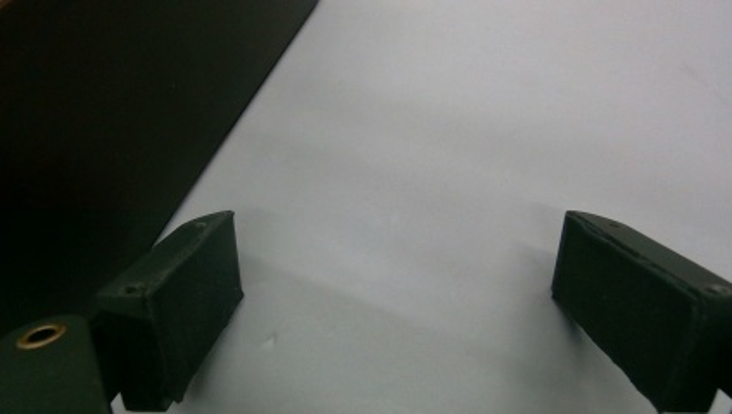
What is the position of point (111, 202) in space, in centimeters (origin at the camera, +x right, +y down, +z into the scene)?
(-6.2, -0.1, 9.1)

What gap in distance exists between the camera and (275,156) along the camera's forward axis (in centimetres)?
12.2

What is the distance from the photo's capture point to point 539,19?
0.147m

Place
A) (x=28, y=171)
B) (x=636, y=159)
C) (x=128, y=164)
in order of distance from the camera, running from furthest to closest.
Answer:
(x=636, y=159) → (x=128, y=164) → (x=28, y=171)

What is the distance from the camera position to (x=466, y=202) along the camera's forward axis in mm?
113

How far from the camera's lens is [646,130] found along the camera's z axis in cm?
12.2

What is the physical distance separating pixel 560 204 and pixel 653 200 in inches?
1.07

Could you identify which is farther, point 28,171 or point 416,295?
point 416,295

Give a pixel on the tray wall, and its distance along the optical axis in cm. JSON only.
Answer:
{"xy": [111, 111], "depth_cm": 8.1}

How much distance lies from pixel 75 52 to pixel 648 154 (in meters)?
0.153

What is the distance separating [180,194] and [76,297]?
38mm

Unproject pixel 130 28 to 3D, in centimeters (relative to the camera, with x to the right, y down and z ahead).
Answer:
(-5.0, -3.9, 8.0)

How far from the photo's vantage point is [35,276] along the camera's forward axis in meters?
0.078

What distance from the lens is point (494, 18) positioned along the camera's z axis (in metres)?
0.149

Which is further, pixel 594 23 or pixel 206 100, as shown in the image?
pixel 594 23

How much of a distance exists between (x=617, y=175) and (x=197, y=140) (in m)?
0.130

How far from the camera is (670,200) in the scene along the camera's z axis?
110mm

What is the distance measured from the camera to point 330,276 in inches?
4.11
